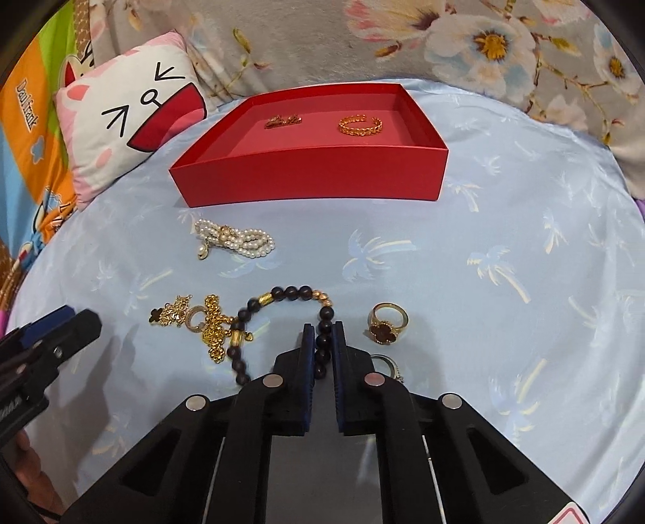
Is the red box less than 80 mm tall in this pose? yes
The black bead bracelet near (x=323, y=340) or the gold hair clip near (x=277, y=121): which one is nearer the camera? the black bead bracelet
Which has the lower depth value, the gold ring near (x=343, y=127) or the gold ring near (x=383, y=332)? the gold ring near (x=383, y=332)
